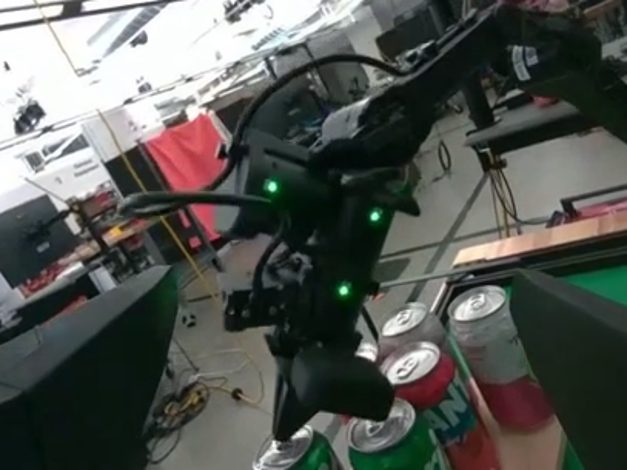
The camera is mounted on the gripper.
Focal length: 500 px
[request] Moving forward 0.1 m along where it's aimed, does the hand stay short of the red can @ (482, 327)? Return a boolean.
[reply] true
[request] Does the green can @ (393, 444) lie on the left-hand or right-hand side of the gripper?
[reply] right
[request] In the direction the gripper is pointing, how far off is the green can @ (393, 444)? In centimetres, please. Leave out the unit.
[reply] 16.9
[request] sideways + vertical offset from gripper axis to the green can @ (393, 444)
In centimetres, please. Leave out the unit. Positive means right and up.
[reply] [5.4, -22.0]
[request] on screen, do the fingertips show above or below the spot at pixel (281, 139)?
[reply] below
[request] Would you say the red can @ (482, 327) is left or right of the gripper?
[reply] right
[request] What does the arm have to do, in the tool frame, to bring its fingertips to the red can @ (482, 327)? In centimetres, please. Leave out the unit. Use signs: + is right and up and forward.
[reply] [14.7, -19.4, 27.2]
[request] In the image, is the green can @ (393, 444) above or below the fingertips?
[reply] below
